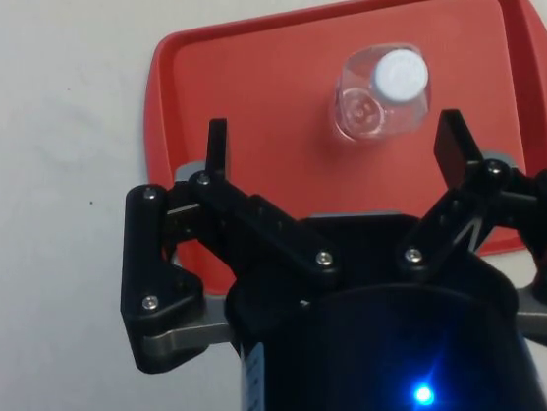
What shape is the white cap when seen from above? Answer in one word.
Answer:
Round
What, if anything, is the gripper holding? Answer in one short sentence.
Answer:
The gripper is not holding anything.
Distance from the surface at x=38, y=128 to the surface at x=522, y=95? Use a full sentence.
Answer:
Measured in 3D, the distance from the surface at x=522, y=95 to the surface at x=38, y=128 is 47.0cm.
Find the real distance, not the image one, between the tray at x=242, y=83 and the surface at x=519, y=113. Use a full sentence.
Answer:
Going straight from the tray at x=242, y=83 to the surface at x=519, y=113 covers 26.7cm.
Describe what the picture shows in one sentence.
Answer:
A black robotic gripper with open fingers is above a red tray that holds a clear container with a white cap, on a pale surface.
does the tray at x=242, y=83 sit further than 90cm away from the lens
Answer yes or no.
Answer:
No
